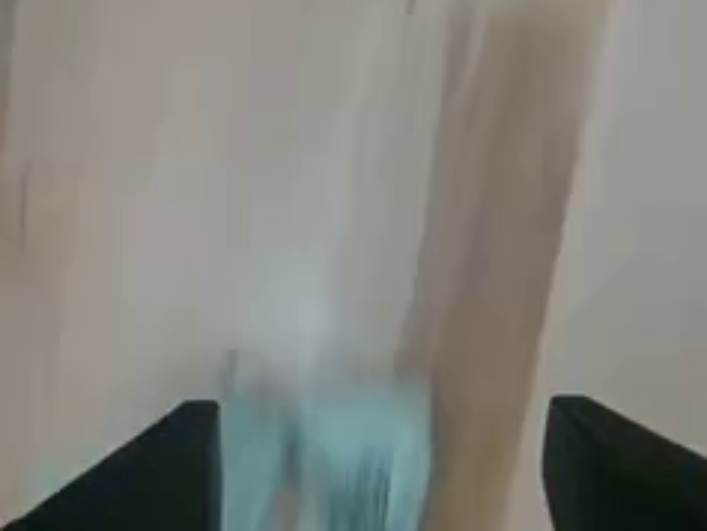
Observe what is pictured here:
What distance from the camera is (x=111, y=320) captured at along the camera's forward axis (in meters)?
0.203

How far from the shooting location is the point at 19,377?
0.672ft

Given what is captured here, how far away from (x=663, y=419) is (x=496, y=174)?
57mm

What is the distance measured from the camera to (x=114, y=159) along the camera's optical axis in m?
0.206

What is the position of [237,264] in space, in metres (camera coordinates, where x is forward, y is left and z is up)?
(0.201, 0.025, 0.000)

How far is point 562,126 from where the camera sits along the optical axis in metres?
0.194

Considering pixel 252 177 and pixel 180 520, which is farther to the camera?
pixel 252 177

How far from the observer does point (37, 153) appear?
0.683ft

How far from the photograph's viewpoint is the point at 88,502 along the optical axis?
77mm

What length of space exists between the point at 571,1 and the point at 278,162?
0.220 ft

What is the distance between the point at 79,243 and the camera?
0.674 feet

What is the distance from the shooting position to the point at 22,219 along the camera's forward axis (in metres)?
0.208

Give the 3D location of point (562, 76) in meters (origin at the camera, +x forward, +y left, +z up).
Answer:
(0.195, -0.041, 0.038)

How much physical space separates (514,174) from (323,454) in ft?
0.223

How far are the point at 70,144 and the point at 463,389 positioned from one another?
3.88 inches

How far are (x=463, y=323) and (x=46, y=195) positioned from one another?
9.4 cm

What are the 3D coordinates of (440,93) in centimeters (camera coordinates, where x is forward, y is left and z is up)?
(19.8, -1.7, 3.5)

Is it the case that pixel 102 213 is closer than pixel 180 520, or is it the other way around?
pixel 180 520

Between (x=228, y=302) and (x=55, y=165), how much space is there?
49 mm

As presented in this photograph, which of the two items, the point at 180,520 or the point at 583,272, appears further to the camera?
the point at 583,272

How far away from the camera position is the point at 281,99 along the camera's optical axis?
20.2cm
